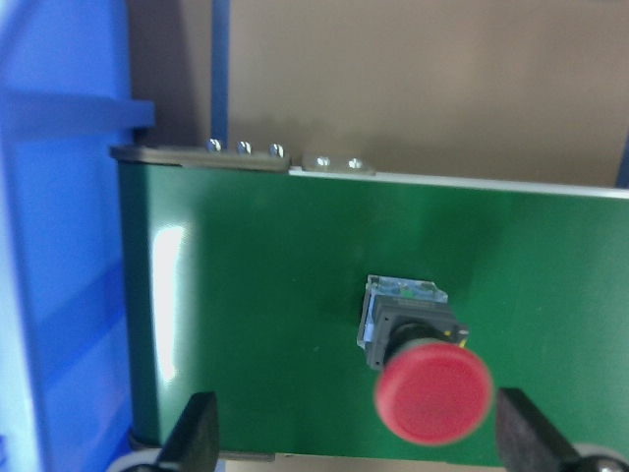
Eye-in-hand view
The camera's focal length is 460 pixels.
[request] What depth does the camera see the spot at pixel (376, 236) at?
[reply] 23.3 centimetres
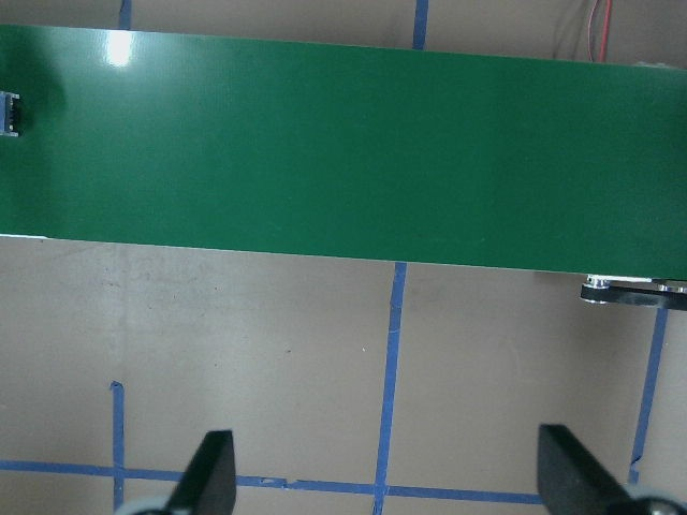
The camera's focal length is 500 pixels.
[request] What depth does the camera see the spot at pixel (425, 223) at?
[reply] 35.4 centimetres
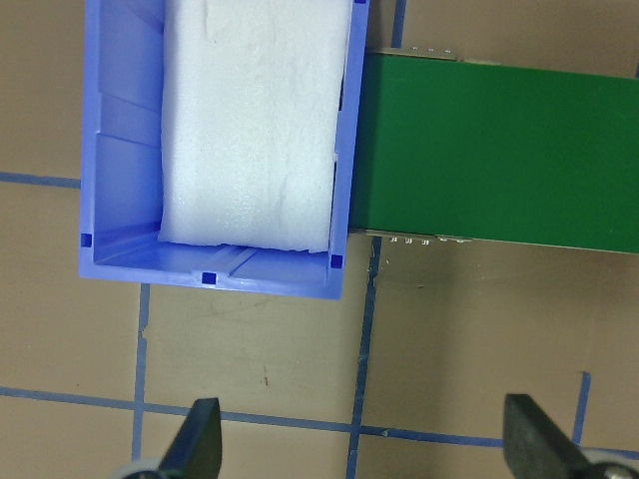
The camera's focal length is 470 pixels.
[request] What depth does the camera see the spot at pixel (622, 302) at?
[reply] 49.6 centimetres
